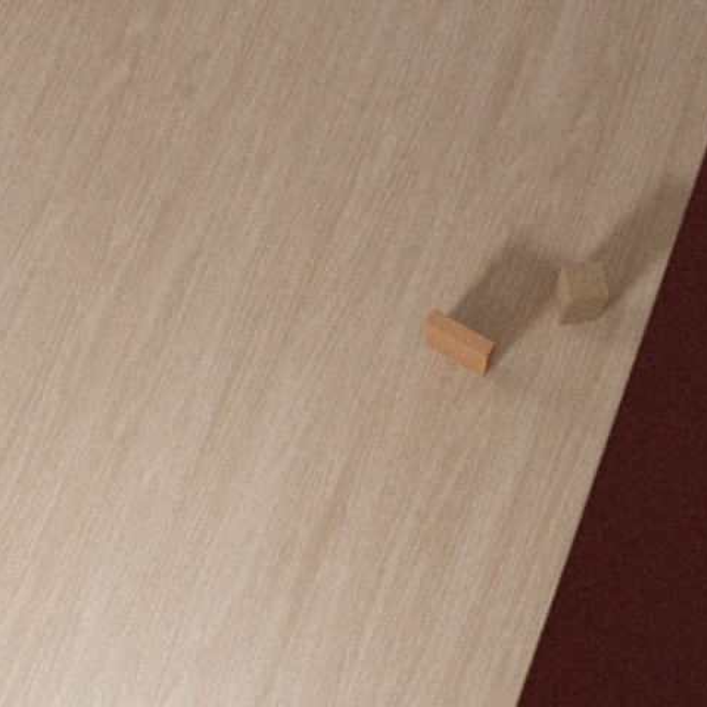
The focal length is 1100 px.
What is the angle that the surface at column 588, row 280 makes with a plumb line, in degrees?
90
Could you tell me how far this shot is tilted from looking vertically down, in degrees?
13
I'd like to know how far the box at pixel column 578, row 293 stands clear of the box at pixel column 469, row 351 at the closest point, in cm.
8.0
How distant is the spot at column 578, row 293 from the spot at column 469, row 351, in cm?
11.6
